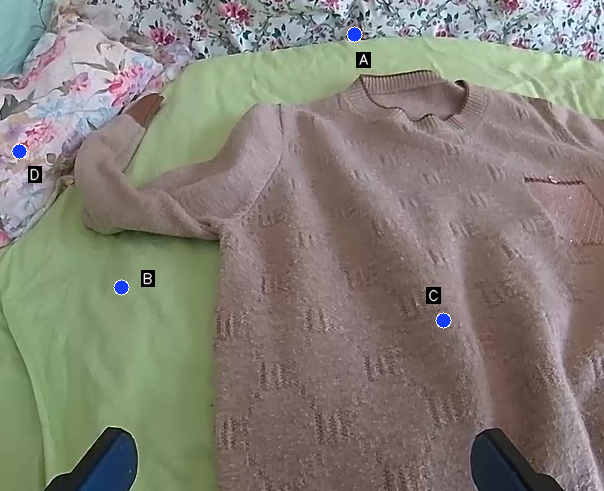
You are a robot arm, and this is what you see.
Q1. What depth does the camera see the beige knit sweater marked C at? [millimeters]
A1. 256 mm

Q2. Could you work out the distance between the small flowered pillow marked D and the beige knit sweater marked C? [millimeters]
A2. 537 mm

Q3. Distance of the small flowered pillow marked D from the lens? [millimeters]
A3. 435 mm

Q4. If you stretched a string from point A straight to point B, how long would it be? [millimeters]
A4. 530 mm

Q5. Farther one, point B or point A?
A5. point A

